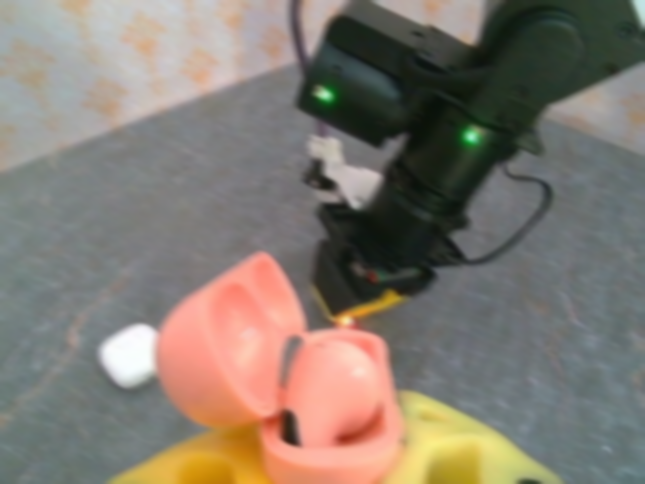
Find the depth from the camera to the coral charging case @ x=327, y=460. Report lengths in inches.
2.4 inches.
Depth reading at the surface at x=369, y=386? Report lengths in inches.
2.7 inches.
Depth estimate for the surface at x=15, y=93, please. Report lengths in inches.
20.6 inches.
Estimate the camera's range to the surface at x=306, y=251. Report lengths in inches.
18.0 inches.
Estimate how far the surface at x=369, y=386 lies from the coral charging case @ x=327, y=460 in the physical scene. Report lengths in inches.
0.5 inches.
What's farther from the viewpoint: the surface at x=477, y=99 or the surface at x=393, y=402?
The surface at x=477, y=99.
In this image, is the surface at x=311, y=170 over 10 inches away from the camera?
Yes.
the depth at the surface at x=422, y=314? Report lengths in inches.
15.9 inches.
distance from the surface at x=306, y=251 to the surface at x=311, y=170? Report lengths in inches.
4.2 inches.
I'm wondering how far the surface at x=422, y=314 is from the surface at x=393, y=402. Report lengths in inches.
13.3 inches.
